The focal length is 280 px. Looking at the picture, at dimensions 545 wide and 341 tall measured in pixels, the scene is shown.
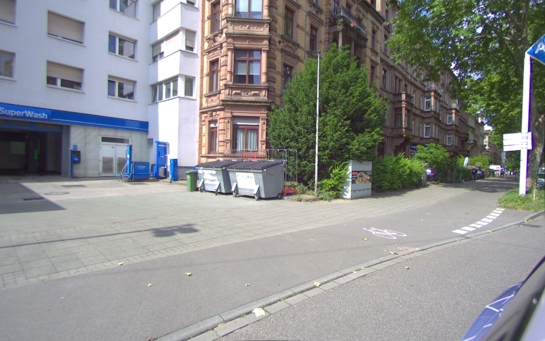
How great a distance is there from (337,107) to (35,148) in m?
23.3

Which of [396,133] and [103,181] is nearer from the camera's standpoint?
[103,181]

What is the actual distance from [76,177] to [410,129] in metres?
32.1

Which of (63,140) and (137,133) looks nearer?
(63,140)

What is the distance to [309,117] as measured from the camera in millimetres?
11103

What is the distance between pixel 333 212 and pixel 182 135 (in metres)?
12.3

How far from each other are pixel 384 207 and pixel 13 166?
91.1 ft

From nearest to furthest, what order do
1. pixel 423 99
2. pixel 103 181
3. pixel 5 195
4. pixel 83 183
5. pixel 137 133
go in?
1. pixel 5 195
2. pixel 83 183
3. pixel 103 181
4. pixel 137 133
5. pixel 423 99

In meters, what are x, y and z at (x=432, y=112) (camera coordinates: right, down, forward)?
(23.39, -7.50, 40.30)

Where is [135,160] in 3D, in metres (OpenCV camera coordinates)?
(-9.55, -0.47, 20.17)

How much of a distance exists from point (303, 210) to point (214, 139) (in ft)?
35.5

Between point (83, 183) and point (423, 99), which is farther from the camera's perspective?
point (423, 99)

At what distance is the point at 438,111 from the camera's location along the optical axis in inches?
1621

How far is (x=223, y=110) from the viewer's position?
16.7 meters

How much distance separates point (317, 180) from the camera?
11.8 meters

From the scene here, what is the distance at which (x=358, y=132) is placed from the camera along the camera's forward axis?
12496mm

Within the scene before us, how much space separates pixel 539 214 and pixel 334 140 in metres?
7.54

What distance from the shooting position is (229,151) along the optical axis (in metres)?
15.6

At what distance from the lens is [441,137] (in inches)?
1975

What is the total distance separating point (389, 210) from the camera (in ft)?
30.6

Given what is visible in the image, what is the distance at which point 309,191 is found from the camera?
11.6 m

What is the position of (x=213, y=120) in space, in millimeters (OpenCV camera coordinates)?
(-3512, -2827, 17770)

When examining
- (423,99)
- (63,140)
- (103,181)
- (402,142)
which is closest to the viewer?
(103,181)
